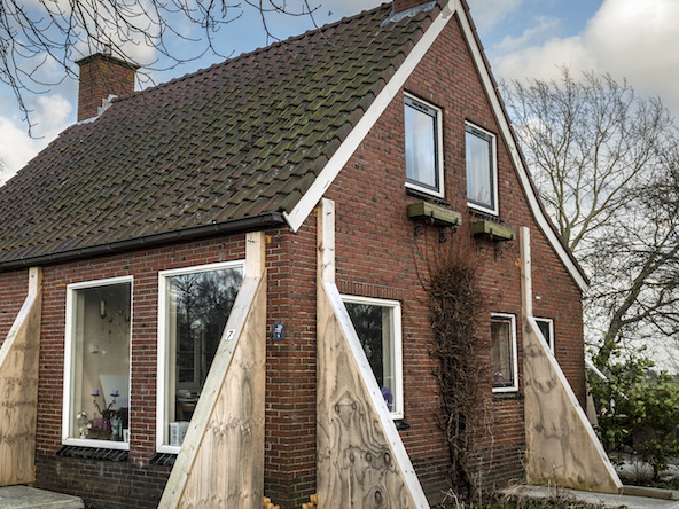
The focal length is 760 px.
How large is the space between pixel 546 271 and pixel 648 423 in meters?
2.84

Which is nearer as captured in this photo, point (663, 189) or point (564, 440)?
point (564, 440)

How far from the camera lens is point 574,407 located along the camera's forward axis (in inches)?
435

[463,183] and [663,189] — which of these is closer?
[463,183]

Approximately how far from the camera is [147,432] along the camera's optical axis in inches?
346

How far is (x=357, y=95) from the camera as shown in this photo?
9341mm

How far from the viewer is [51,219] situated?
1117 cm

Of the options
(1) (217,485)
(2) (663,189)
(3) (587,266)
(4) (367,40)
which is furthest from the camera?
(3) (587,266)

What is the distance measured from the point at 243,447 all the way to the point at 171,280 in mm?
2372

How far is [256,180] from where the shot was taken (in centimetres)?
863

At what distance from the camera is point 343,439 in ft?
25.6

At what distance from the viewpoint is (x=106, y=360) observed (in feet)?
32.4

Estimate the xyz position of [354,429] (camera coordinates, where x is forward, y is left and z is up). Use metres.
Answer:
(7.72, -0.15, -1.76)

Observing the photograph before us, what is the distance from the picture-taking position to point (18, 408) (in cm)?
999

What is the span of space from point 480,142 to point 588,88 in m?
15.8

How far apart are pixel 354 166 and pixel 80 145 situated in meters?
6.88

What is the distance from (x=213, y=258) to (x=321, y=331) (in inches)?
58.1

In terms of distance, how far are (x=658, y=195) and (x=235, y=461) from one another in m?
10.1

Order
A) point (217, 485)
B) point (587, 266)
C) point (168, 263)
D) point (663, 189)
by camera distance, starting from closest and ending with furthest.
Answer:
point (217, 485), point (168, 263), point (663, 189), point (587, 266)

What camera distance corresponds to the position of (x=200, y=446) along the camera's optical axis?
6.99 meters

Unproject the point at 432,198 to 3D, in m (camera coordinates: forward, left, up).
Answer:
(10.51, -1.25, 0.76)

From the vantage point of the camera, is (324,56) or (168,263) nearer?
(168,263)

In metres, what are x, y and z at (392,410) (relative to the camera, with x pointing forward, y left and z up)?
(9.23, -0.63, -1.88)
